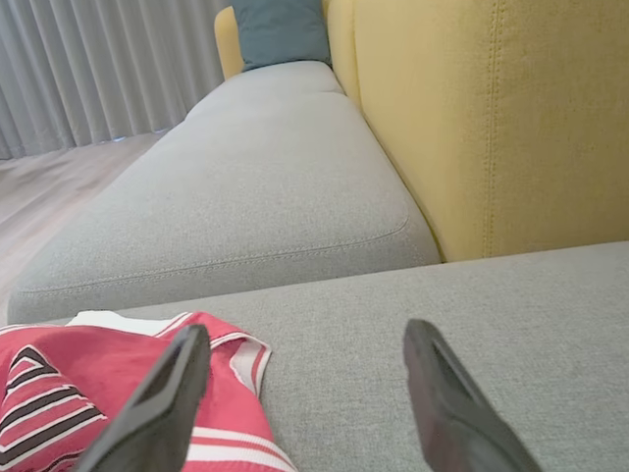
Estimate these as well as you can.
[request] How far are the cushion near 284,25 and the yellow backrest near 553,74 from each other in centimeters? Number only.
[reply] 236.8
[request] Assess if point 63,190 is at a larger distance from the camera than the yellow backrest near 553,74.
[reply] Yes.
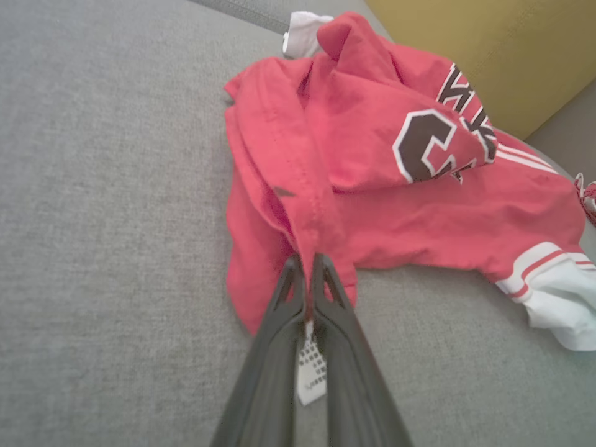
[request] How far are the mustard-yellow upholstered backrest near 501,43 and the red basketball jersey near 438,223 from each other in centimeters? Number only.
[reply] 54.7
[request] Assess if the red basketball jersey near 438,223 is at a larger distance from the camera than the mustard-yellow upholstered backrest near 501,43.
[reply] No.
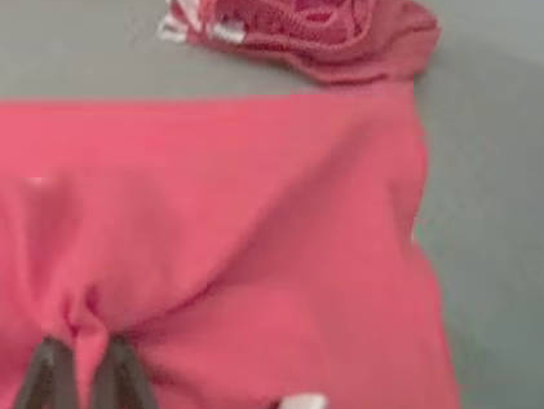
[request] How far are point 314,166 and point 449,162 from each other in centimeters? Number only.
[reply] 25.4
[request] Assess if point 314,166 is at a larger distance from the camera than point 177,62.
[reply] No.
